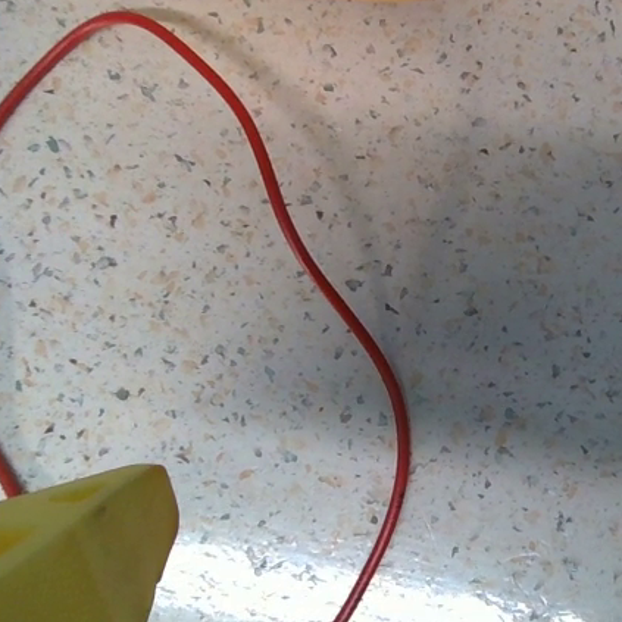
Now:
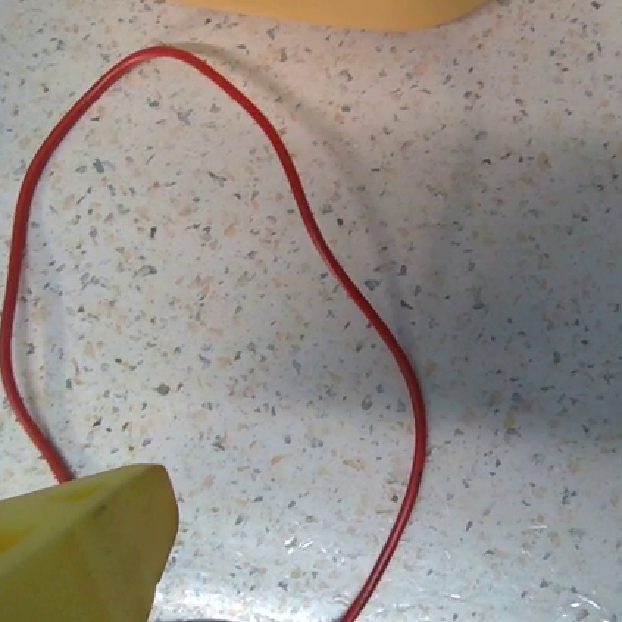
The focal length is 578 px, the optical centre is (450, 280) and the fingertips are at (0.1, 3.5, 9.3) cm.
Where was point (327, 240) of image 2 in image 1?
[303, 235]
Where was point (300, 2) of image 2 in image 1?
out of view
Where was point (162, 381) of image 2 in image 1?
[121, 385]
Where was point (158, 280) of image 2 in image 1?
[118, 273]
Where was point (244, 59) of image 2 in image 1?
[216, 29]
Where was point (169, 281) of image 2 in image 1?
[131, 275]
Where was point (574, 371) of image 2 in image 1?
[573, 386]
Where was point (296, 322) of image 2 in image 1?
[269, 325]
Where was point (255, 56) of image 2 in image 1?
[228, 26]
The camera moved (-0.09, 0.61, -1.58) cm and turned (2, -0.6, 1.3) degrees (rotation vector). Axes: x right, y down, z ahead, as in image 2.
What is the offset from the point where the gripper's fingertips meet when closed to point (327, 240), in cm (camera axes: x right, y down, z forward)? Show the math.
Same point in image 1: (303, 235)
Lens distortion: small
With the camera's turn undone = (303, 235) rotated by (-2, 0.6, -1.3) degrees = (309, 259)
Parallax in y = 259 - 240 = 19 px
Pixels from centre = 259 - 280 = -21 px
Depth = (focal length * move down - pixels from centre * move ahead) / parallax = (578 * 0.61 - (-21) * (-1.58)) / 19 = (352.58 - 33.18) / 19 = 319.4 / 19 = 16.8 cm
Right of the camera = (x - centre x) * depth / focal length = (327 - 450) * 16.8 / 578 = -3.6 cm
Down from the camera = (y - centre y) * depth / focal length = (240 - 280) * 16.8 / 578 = -1.2 cm
Offset = (right, down, depth) - fingertips = (-3.6, -1.2, 16.8) - (0.1, 3.5, 9.3) = (-3.7, -4.7, 7.5) cm
Would closing now pinch that exact spot? no
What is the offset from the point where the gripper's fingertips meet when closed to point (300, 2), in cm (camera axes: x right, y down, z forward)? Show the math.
Same point in image 1: out of view, so can't triangulate
Depth by eye ≈ 15.2 cm
Right of the camera = (x - centre x) * depth / focal length = (300 - 450) * 15.2 / 578 = -3.9 cm
Down from the camera = (y - centre y) * depth / focal length = (2 - 280) * 15.2 / 578 = -7.3 cm
Offset = (right, down, depth) - fingertips = (-3.9, -7.3, 15.2) - (0.1, 3.5, 9.3) = (-4.0, -10.8, 5.9) cm
Would closing now pinch that exact spot? no
